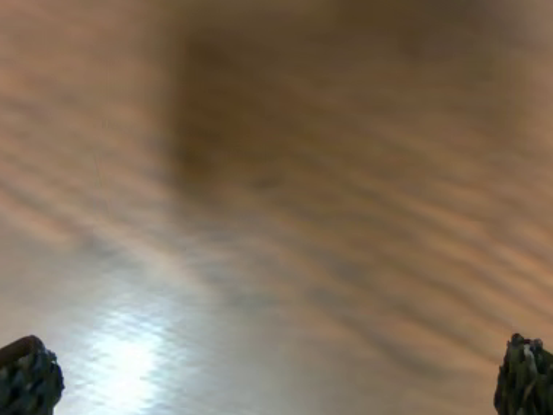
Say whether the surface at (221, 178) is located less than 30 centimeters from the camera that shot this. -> yes
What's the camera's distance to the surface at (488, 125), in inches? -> approx. 7.7 inches
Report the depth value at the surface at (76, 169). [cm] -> approx. 18.4 centimeters
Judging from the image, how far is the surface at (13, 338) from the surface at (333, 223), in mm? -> approx. 136 millimeters
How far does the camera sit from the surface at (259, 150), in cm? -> approx. 18.9 centimeters
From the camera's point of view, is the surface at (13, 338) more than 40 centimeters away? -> no
